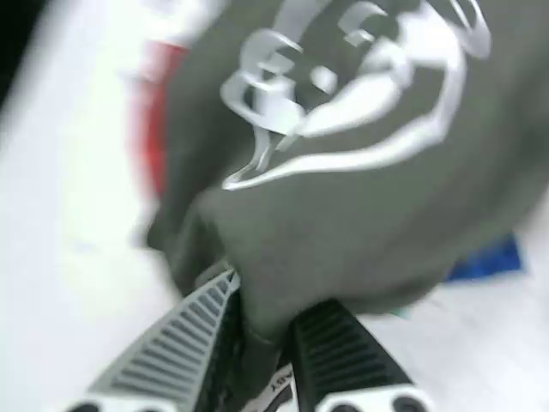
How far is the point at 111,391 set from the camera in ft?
0.250

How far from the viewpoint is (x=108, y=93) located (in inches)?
13.68

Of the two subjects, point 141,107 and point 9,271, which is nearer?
point 141,107

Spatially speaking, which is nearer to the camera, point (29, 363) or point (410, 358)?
point (410, 358)

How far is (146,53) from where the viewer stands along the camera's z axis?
33.3cm

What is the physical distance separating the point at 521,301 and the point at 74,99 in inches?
15.41

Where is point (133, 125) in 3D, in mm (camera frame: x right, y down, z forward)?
(-123, -70, 338)

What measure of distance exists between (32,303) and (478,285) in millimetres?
384

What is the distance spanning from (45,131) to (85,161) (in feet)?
0.194

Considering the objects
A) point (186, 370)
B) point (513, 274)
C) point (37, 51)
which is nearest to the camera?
point (186, 370)

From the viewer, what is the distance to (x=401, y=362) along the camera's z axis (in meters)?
0.256

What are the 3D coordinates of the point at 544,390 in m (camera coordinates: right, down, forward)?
(0.159, 0.108, 0.227)

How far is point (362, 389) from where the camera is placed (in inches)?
3.06

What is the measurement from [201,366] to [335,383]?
0.029 metres

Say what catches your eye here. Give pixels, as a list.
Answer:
- dark green shirt [360, 215]

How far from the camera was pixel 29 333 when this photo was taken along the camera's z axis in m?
0.372

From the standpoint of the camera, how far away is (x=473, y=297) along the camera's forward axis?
0.243m

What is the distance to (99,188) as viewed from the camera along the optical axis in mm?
350
